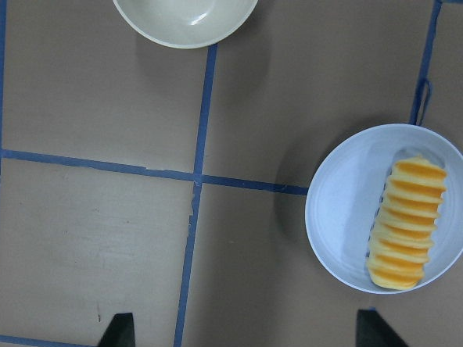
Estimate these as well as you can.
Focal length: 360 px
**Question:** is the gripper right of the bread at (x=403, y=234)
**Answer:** No

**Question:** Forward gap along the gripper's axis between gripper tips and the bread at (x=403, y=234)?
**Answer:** 0.241 metres in the pointing direction.

